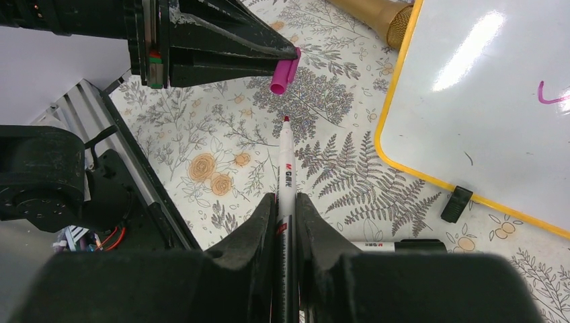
Q1. What's the camera depth reading for point 410,276?
A1. 3.2 centimetres

Q2. Which is the more distant of point 365,85 and point 128,168?
A2. point 128,168

Q3. Work out how far point 50,219 is from point 365,85.
A3. 36.0 centimetres

Q4. Could you estimate how far point 194,120 is from the camera?
A4. 40.6 centimetres

